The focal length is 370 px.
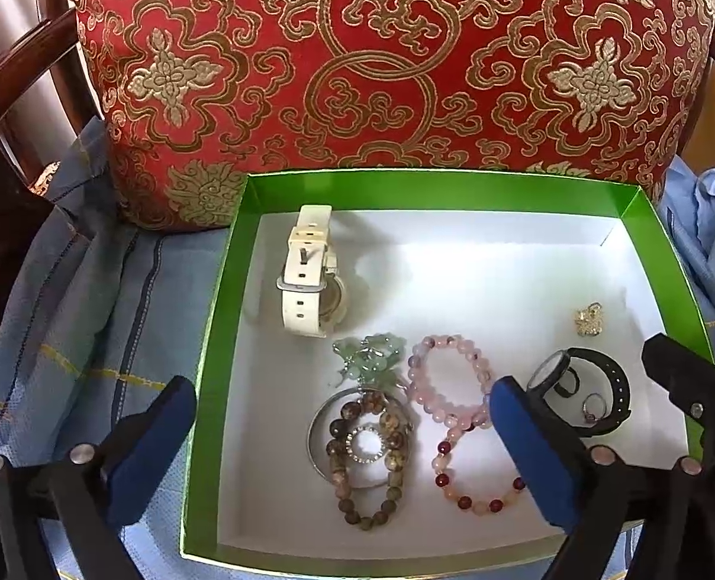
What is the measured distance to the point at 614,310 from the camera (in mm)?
219

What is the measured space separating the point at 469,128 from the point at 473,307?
0.372 feet

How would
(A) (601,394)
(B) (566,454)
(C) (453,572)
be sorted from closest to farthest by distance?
(B) (566,454), (C) (453,572), (A) (601,394)

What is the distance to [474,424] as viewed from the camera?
0.188 m

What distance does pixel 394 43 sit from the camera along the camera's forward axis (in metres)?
0.132

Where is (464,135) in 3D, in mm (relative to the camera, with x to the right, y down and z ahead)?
(57, -80, 172)

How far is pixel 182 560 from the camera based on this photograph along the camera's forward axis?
5.71 inches

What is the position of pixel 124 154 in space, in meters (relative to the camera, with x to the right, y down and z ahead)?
(-0.154, -0.090, 0.193)

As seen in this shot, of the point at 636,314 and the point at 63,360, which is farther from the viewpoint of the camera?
the point at 636,314

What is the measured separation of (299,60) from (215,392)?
0.510 ft

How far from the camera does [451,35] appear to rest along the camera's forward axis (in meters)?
0.126

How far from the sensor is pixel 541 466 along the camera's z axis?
0.241 ft

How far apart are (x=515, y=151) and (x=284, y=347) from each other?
0.177 meters

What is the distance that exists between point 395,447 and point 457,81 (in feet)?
0.604

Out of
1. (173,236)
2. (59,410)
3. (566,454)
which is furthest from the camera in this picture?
(173,236)

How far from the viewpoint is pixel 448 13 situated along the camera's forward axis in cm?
11.8

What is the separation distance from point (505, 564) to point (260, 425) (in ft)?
0.479

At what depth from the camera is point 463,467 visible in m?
0.177

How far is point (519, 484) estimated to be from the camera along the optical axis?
0.166 metres

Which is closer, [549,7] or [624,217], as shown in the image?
[549,7]

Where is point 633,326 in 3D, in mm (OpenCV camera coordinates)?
(204, 29, 212)

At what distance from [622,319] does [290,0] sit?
0.284 meters

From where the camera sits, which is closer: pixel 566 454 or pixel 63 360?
pixel 566 454
